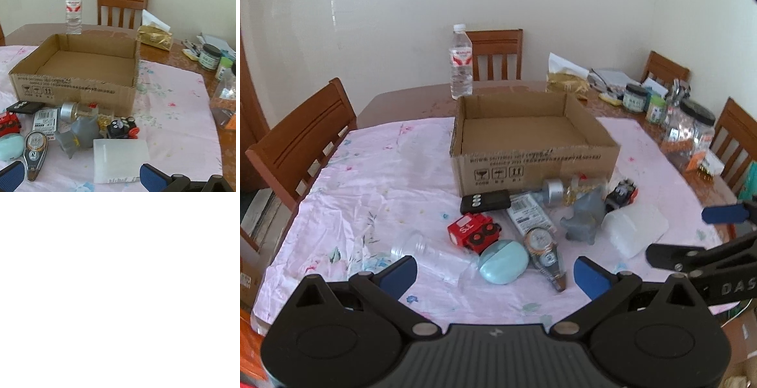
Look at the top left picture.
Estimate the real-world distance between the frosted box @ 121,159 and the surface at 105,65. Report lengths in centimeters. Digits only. 30.1
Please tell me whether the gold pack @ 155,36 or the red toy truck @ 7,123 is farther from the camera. gold pack
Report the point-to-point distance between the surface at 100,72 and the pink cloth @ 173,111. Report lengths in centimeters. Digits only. 20.1
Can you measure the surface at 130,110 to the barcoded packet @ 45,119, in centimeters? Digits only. 16.3
